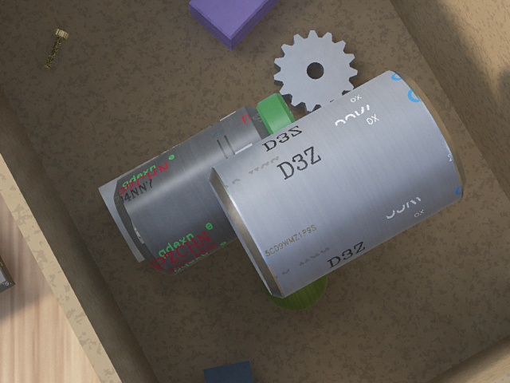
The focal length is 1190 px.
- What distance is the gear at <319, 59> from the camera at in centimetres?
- About 74.4 cm
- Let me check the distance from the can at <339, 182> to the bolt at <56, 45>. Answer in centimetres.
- About 27.0 cm
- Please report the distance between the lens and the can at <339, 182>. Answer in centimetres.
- About 55.7 cm
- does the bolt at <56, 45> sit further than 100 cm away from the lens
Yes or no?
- No
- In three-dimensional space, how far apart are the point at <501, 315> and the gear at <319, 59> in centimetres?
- About 19.4 cm
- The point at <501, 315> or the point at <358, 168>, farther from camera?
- The point at <501, 315>
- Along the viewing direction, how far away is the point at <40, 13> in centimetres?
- About 76.1 cm
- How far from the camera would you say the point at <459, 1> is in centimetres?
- About 63.7 cm
